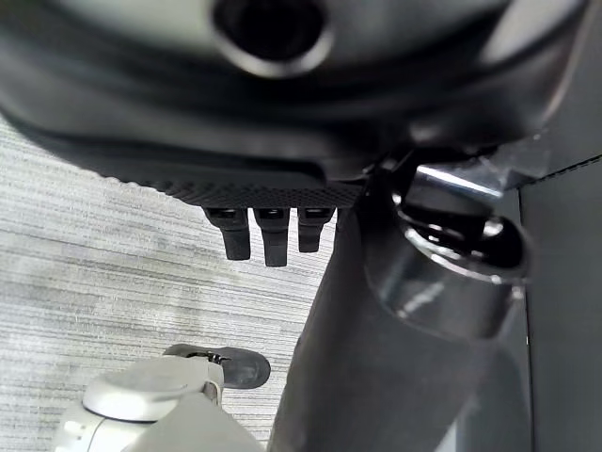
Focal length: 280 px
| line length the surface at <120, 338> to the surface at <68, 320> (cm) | 8.0 |
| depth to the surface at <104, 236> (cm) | 47.8 |
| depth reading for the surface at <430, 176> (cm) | 6.7 |
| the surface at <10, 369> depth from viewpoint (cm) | 40.9 |
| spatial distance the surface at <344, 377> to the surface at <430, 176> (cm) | 6.5 |
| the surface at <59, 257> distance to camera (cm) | 45.4 |
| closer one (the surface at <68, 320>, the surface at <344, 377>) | surface at <344, 377> |
